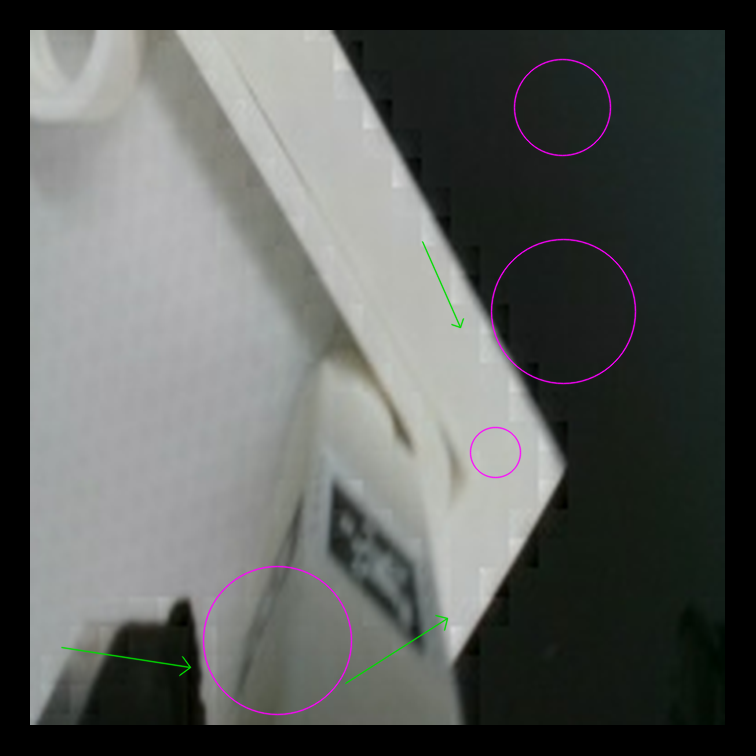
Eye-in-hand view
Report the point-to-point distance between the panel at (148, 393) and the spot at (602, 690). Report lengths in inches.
6.5 inches
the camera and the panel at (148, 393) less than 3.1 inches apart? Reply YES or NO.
NO
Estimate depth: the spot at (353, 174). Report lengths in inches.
6.0 inches
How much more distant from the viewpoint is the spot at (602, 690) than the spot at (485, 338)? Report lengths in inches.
1.9 inches
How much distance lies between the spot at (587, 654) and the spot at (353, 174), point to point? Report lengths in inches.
5.2 inches
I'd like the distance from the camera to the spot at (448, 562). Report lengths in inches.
6.6 inches
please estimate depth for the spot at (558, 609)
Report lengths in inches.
8.0 inches
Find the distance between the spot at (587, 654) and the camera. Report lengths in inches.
8.1 inches
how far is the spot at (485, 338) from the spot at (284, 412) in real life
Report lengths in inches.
2.6 inches
